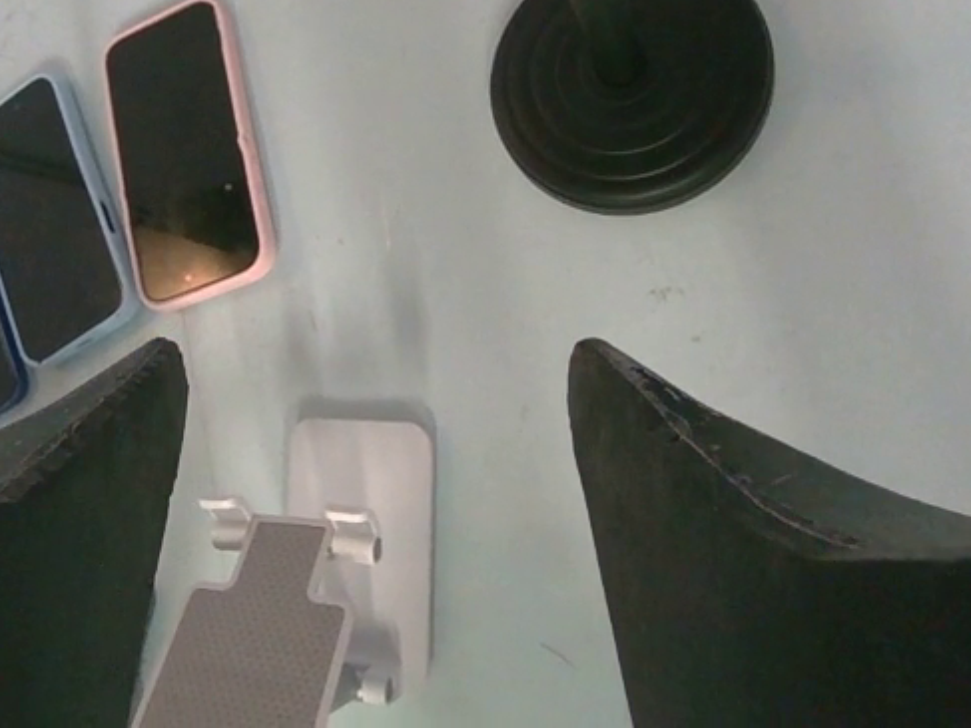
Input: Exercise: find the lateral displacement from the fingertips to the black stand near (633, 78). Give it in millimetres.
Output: The left-right offset of the black stand near (633, 78) with respect to the end effector is 101 mm right.
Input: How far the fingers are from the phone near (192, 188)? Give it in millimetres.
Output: Measured from the fingertips, the phone near (192, 188) is 286 mm away.
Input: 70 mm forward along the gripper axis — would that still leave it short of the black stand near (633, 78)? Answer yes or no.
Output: yes
